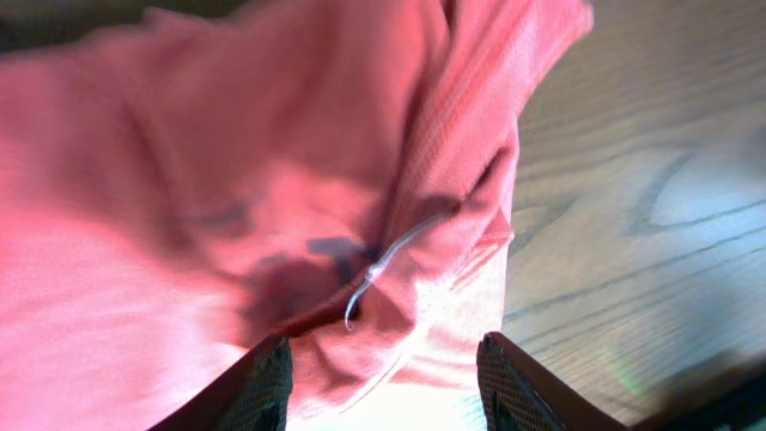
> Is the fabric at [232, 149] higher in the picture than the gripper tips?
Yes.
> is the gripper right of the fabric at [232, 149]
yes
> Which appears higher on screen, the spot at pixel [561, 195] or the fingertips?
In the photo, the spot at pixel [561, 195] appears higher than the fingertips.
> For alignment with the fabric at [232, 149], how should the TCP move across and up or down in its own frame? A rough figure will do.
You'd move 2 inches left and 1 inch up.
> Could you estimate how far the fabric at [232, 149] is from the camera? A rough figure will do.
It's about 6 inches away.
